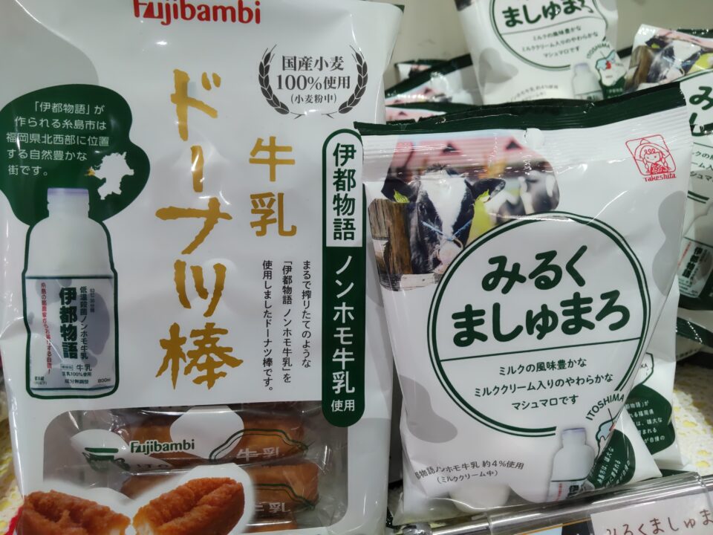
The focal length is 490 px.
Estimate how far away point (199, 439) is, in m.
0.225
